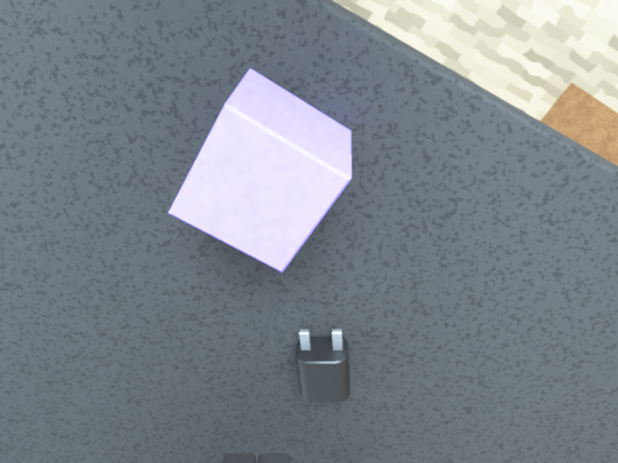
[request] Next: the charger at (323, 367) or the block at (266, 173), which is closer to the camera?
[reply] The block
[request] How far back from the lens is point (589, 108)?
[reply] Approximately 1033 mm
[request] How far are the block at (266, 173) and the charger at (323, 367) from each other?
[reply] Approximately 165 mm
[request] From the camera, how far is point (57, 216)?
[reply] Approximately 304 mm
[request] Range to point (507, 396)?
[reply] Approximately 364 mm
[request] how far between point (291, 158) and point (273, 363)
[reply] Approximately 204 mm
